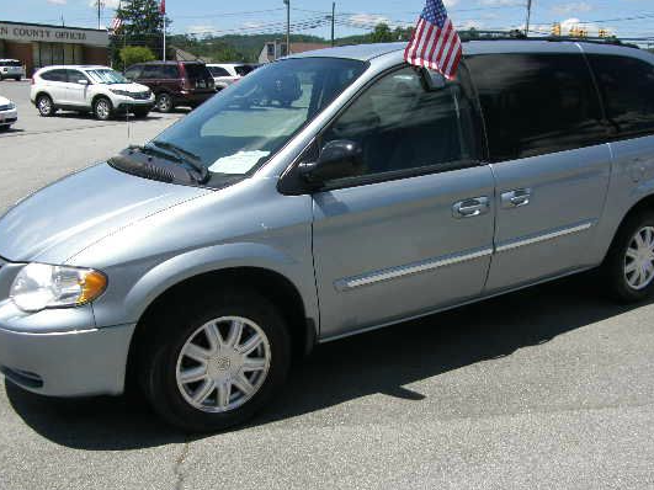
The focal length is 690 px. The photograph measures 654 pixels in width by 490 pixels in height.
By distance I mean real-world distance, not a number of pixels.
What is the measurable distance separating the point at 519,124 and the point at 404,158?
0.91 meters

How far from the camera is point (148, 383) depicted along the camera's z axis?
10.3 ft

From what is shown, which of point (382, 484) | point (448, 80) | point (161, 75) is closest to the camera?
point (382, 484)

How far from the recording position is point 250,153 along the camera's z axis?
3518 mm

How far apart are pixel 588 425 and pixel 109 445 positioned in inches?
90.1

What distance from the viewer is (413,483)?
292cm

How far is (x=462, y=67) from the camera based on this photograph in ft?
13.0

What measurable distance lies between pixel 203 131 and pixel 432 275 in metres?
1.58

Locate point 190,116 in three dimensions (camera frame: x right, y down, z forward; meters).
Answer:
(-0.88, -0.83, 4.43)

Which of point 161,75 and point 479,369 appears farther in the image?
point 161,75

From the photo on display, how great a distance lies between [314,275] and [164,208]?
31.1 inches

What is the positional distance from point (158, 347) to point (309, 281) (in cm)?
78

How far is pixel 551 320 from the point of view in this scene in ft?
15.5

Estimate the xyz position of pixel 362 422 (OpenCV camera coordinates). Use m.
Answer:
(0.18, 0.87, 3.41)

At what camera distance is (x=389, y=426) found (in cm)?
337

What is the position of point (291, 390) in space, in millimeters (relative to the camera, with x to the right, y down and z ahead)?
(-193, 792, 3776)

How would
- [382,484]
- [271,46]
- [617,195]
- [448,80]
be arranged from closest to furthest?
[382,484] < [448,80] < [617,195] < [271,46]

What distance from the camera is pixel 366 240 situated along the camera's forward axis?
11.5ft

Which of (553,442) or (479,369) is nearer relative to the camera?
(553,442)

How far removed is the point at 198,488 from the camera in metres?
2.91

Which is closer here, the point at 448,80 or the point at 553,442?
the point at 553,442

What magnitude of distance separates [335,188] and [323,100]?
1.74 ft

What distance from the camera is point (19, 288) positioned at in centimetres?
303
